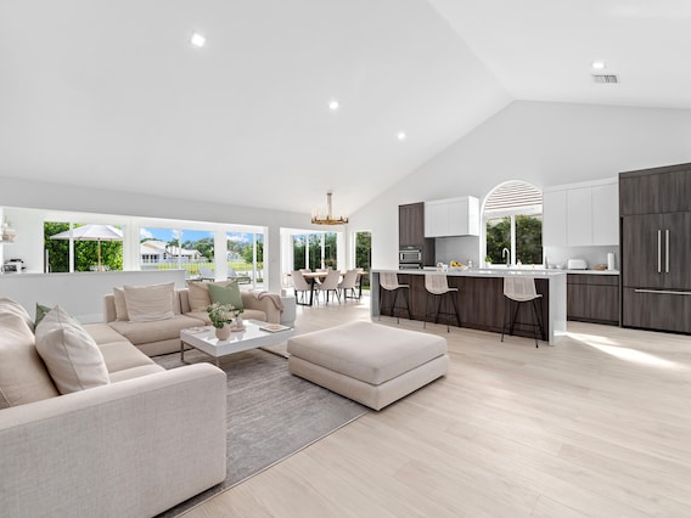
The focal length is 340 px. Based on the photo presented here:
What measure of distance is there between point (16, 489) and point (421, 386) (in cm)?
252

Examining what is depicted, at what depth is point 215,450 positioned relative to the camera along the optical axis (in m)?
1.67

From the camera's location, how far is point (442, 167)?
27.3 feet

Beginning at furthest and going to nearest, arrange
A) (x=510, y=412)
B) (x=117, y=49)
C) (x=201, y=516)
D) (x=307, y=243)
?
(x=307, y=243), (x=117, y=49), (x=510, y=412), (x=201, y=516)

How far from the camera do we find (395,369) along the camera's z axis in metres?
2.64

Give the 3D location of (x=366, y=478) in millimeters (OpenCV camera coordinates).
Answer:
(111, 1164, 1803)

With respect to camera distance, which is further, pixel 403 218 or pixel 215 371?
pixel 403 218

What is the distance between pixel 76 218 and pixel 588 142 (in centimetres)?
1004

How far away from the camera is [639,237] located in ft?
17.0

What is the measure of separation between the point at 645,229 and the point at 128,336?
23.1ft

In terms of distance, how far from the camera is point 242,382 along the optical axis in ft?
10.2

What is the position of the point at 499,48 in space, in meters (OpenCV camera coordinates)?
(2.18, -3.00, 4.88)

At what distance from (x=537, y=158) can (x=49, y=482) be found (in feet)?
26.1

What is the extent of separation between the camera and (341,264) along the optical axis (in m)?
10.8

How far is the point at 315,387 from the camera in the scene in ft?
9.73

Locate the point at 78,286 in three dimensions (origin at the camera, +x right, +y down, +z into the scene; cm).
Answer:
(-443, 45, 555)

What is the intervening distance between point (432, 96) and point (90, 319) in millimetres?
7062

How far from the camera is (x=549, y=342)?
4.38 meters

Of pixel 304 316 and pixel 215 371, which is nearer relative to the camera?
pixel 215 371

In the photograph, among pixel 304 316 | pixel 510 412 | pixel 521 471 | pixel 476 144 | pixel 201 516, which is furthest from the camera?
pixel 476 144

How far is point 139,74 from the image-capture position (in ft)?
13.3

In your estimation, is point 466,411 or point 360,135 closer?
point 466,411

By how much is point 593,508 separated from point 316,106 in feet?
18.4
